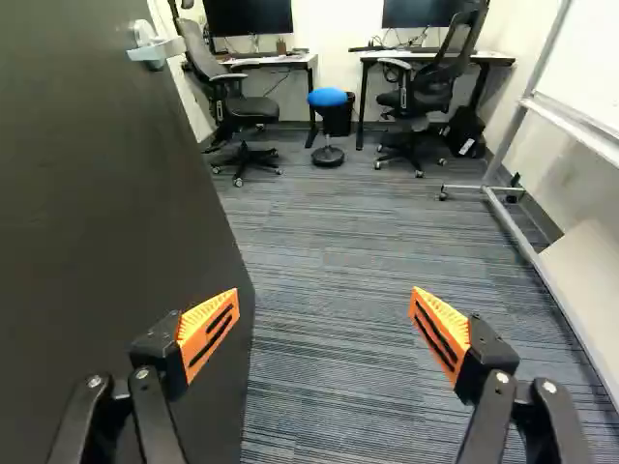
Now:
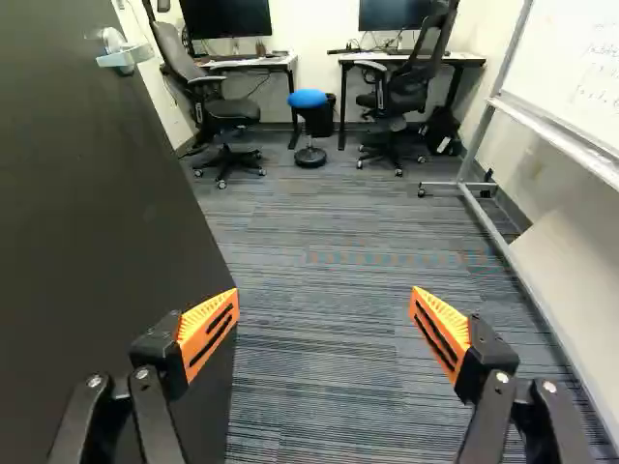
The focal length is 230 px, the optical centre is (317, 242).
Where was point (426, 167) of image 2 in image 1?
[447, 170]
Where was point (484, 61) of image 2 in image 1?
[513, 60]
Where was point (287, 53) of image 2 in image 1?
[308, 51]
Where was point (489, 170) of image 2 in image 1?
[516, 174]
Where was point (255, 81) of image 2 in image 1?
[275, 79]
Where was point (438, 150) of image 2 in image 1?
[461, 152]
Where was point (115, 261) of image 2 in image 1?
[142, 265]
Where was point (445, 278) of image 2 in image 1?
[468, 287]
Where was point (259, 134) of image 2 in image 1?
[277, 133]
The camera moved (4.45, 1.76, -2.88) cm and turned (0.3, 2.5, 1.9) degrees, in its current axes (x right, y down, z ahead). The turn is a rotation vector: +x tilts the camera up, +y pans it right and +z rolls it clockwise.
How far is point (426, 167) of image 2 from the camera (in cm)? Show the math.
Match in image 1: (447, 170)
Lens distortion: small
With the camera's turn undone = (447, 170) rotated by (-0.3, -2.5, -1.9) degrees = (432, 169)
Shift in x = 432 − 426 = 6 px, too small to triangulate
Depth ≈ 215.5 cm
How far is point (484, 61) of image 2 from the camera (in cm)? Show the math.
Match in image 1: (513, 60)
Lens distortion: too large to triangulate
Depth ≈ 189.1 cm
